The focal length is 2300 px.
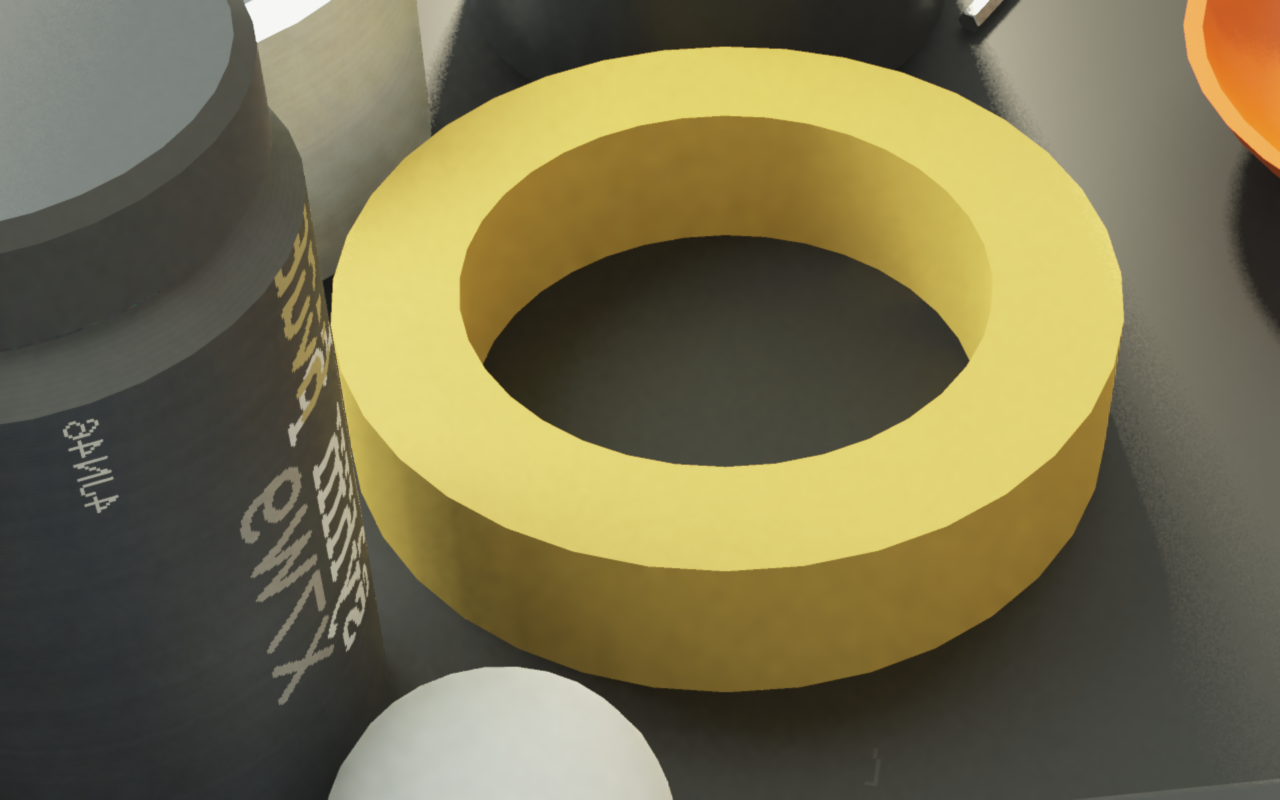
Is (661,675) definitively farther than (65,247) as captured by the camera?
Yes

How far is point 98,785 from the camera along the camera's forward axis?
0.834 ft

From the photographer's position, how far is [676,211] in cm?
36.7

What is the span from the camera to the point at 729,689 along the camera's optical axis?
0.995 ft

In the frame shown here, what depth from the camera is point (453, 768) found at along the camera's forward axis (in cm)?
24.6

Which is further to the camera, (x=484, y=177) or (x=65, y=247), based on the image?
(x=484, y=177)

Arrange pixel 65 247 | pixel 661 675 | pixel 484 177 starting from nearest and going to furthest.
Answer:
pixel 65 247 → pixel 661 675 → pixel 484 177

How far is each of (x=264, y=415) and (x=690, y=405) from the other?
0.117 m

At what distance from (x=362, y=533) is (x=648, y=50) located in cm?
13.7

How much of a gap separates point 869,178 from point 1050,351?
0.052 m

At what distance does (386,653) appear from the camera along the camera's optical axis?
12.22 inches

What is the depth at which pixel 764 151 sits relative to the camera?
0.359 metres

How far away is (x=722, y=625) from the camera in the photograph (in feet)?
0.966

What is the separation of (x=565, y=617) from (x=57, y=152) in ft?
0.364

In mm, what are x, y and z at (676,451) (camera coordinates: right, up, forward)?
(5, -8, 336)

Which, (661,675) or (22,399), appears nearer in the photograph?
(22,399)

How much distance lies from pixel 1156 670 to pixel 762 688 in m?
0.052

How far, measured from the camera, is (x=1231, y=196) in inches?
14.75

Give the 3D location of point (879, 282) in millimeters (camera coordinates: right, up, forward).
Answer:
(38, 19, 362)

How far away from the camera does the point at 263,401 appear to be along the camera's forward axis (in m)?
0.235

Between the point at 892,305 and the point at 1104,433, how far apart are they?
4.6 centimetres

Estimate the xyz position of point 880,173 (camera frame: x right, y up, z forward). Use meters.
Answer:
(0.037, 0.035, 0.351)

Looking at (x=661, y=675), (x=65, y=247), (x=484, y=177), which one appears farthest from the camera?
(x=484, y=177)
